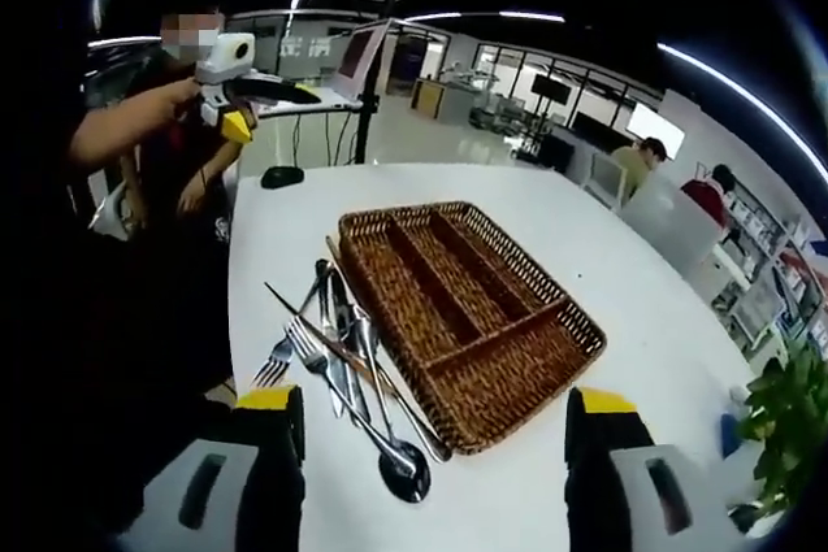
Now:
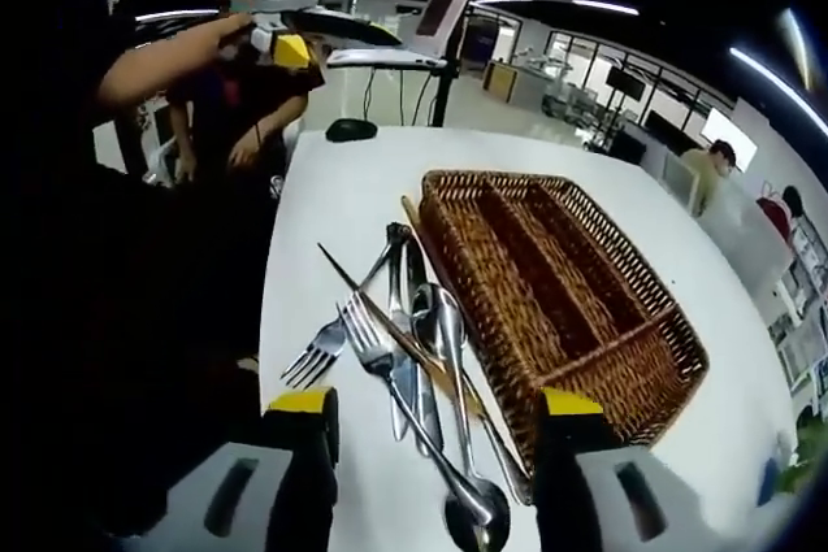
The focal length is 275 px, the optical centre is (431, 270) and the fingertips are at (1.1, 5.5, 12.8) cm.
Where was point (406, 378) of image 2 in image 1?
[338, 373]
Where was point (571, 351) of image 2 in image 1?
[464, 343]
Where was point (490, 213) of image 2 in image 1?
[396, 242]
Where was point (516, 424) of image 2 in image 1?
[421, 399]
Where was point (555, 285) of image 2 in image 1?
[446, 294]
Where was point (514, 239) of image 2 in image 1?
[415, 262]
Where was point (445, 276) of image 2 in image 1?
[360, 297]
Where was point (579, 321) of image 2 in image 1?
[464, 320]
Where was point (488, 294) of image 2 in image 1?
[388, 308]
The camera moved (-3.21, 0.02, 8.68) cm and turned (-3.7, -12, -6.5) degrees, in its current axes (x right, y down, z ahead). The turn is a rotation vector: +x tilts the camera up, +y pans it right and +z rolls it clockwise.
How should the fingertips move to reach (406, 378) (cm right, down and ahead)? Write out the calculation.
Same point in image 1: (338, 373)
Lens distortion: too large to triangulate
Estimated depth ~ 19.9 cm
Right of the camera ~ -1.9 cm
Down from the camera ~ 8.3 cm
From the fingertips = (right, down, depth) - fingertips = (-1.9, 8.3, 19.9) - (1.1, 5.5, 12.8) = (-3.0, 2.8, 7.1) cm
Would the fingertips close on that exact spot? no
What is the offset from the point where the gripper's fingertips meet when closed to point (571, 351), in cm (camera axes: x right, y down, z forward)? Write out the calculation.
Same point in image 1: (464, 343)
Lens distortion: too large to triangulate
Estimated depth ~ 22.1 cm
Right of the camera ~ 12.8 cm
Down from the camera ~ 7.4 cm
From the fingertips = (right, down, depth) - fingertips = (12.8, 7.4, 22.1) - (1.1, 5.5, 12.8) = (11.7, 1.9, 9.3) cm
Would the fingertips close on that exact spot? no
